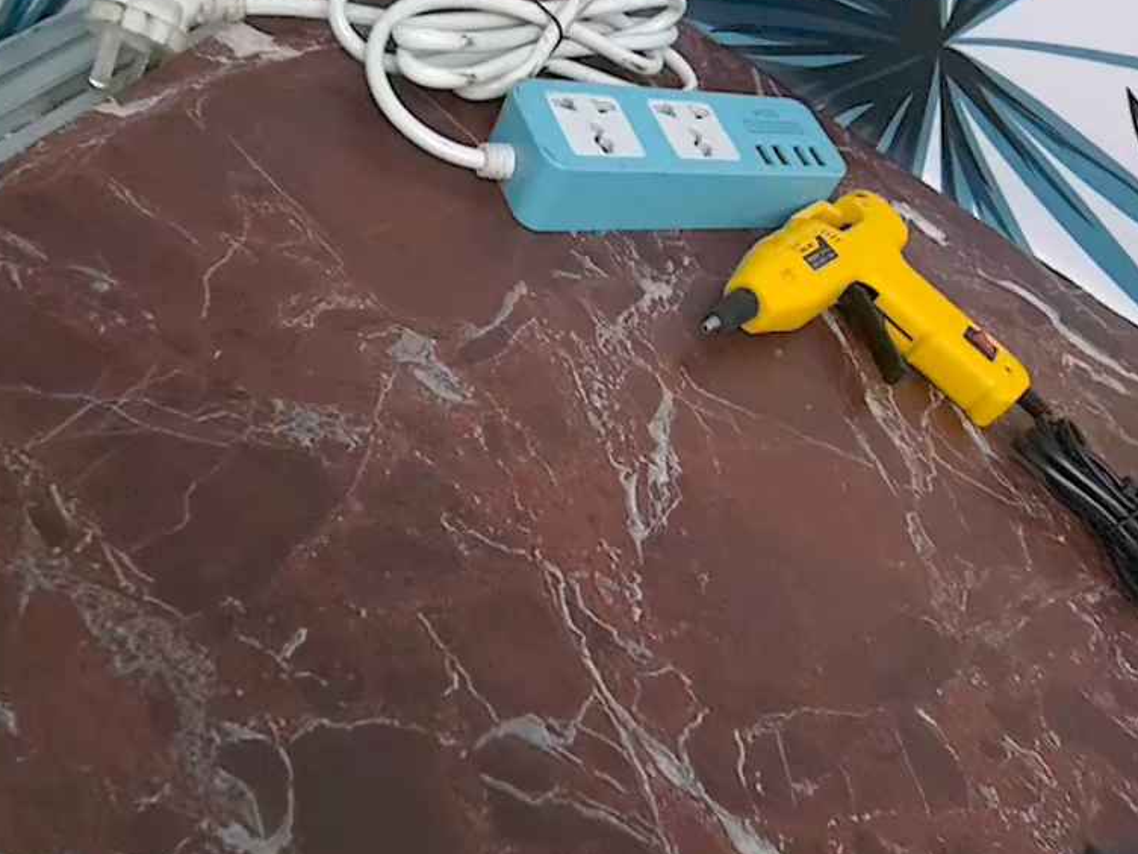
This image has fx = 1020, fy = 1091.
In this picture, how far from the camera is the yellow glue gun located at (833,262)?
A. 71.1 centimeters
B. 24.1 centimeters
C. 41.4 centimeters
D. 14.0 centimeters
C
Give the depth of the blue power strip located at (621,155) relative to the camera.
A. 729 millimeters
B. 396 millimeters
B
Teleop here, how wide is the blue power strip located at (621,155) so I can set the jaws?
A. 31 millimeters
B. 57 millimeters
B
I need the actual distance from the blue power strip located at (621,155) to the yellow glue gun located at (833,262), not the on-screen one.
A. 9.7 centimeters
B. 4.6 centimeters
A
